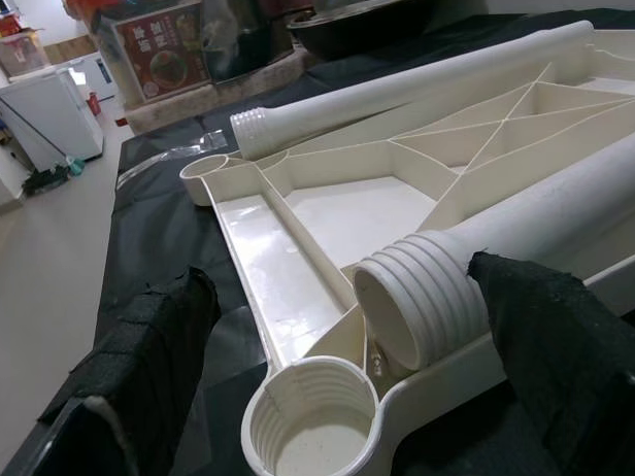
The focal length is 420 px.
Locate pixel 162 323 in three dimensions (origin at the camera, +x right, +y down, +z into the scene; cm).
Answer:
(-2.8, 1.5, 7.6)

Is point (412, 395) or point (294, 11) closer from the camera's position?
point (412, 395)

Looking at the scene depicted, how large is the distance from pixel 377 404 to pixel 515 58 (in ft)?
1.38

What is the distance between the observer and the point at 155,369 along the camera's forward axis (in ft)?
0.23

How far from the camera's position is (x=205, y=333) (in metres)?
0.10

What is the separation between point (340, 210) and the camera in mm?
348

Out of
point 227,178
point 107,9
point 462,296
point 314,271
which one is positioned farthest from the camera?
point 107,9

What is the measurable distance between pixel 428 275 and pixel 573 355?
8.5 cm

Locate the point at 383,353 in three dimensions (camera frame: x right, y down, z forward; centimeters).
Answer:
(2.7, 4.8, 17.3)

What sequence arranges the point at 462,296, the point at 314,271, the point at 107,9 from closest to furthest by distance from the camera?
the point at 462,296
the point at 314,271
the point at 107,9

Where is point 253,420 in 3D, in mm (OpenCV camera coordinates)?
(-25, 71, 163)

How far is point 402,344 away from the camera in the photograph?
161 millimetres

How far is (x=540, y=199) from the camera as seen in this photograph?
178 mm

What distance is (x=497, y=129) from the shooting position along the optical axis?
1.079 feet

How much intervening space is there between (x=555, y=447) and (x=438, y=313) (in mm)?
76

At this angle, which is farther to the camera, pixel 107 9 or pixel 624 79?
pixel 107 9

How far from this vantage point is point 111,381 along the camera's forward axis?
62 millimetres

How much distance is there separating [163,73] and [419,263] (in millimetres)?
1082

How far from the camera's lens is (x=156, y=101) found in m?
1.08

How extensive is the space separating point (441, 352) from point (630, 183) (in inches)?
4.61

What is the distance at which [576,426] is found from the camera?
67 mm

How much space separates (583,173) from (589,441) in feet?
0.52
